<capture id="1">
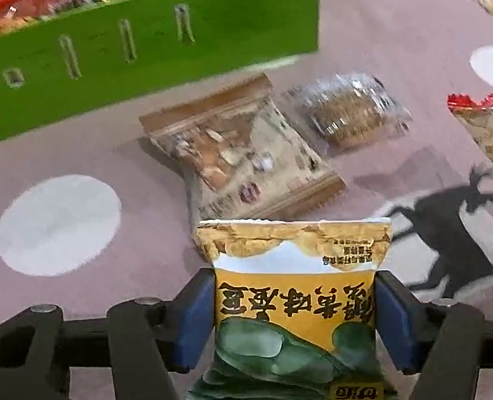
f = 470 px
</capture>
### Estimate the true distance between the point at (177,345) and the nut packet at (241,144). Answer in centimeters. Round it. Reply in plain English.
Best guess: 15 cm.

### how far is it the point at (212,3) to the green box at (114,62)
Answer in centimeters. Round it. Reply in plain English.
Roughly 7 cm in a straight line.

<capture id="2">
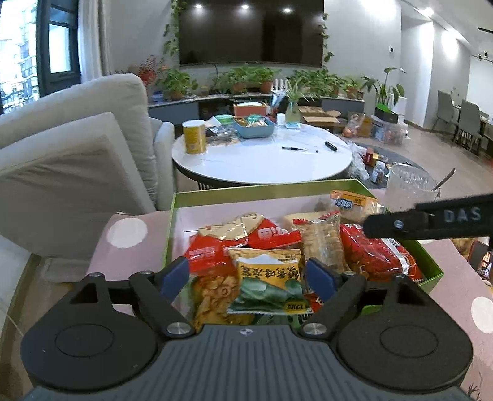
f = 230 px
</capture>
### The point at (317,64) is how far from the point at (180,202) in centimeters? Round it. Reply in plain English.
Close to 274 cm.

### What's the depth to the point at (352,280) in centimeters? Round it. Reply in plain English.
I'd estimate 9 cm.

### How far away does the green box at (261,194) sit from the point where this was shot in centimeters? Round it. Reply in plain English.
About 33 cm from the camera.

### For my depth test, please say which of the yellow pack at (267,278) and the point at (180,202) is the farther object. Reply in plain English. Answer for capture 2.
The point at (180,202), I'd say.

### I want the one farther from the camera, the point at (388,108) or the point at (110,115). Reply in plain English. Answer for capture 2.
The point at (388,108), I'd say.

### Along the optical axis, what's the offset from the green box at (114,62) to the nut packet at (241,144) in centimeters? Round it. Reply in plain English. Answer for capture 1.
Around -4 cm, I think.

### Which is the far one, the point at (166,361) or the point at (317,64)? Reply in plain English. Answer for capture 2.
The point at (317,64) is farther.

